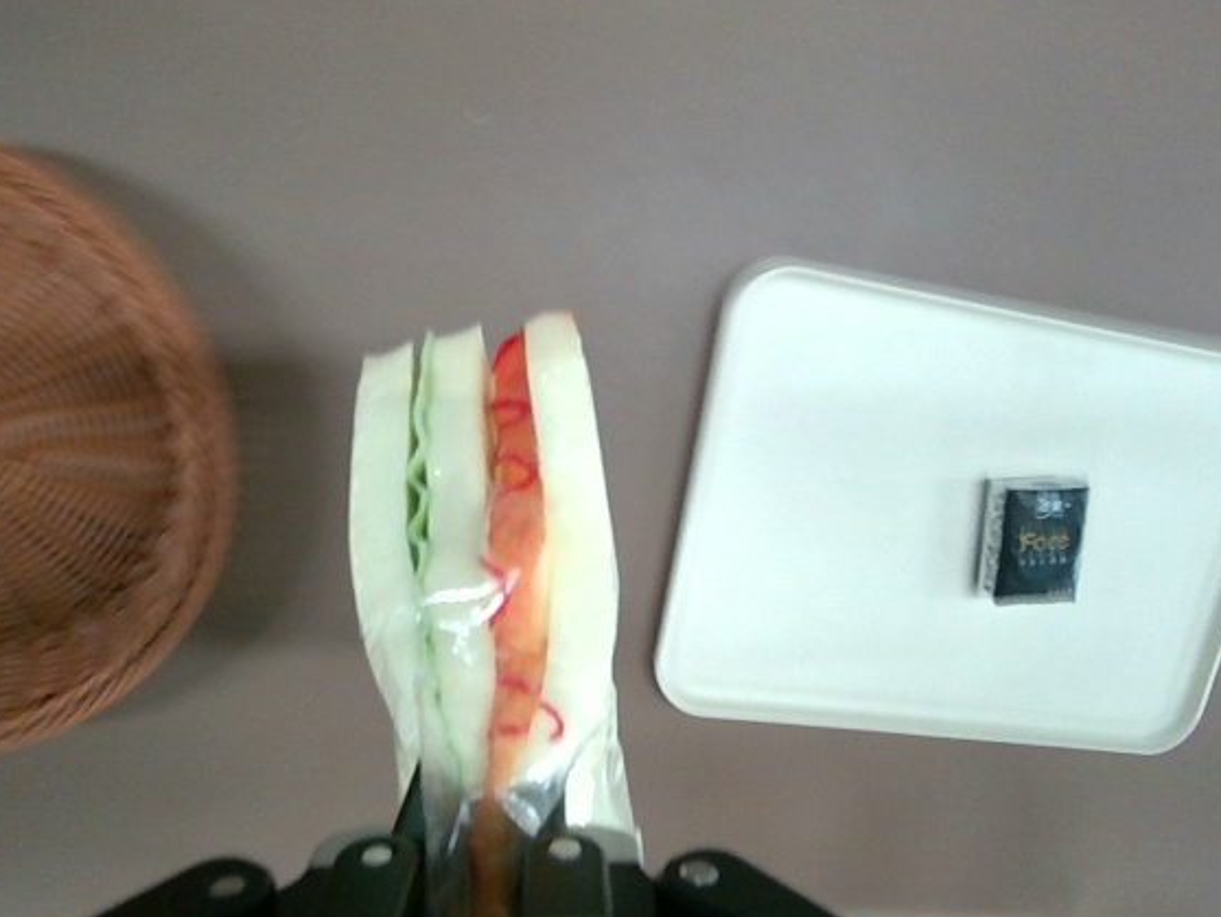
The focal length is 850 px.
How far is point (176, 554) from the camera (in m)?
0.416
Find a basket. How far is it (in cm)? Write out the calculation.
Location: (66, 443)
Edges: (66, 187), (66, 727)
Span in the image = 727 - 187 = 540 px
Actual span ≈ 25.1 cm
Distance = focal length * actual span / span in the image = 850 * 25.1 / 540 = 39.5 cm
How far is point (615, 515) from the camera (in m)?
0.483
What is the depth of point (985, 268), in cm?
48.3
